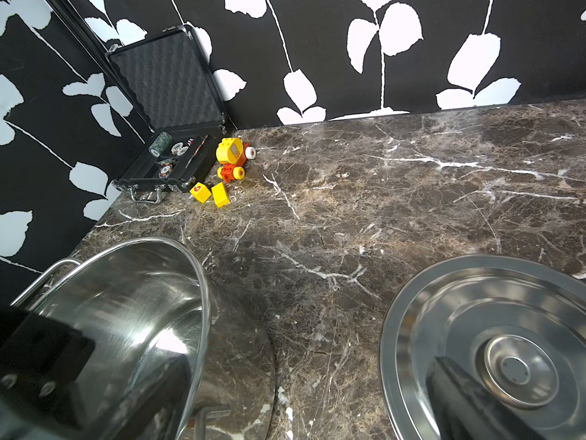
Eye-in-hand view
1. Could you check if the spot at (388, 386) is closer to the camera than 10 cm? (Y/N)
N
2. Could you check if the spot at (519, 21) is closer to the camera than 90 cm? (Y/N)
Y
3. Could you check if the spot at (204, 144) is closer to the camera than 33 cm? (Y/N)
N
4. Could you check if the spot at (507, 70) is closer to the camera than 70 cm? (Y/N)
Y
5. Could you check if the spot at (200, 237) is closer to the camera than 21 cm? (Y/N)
N
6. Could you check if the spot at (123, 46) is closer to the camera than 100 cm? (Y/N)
Y
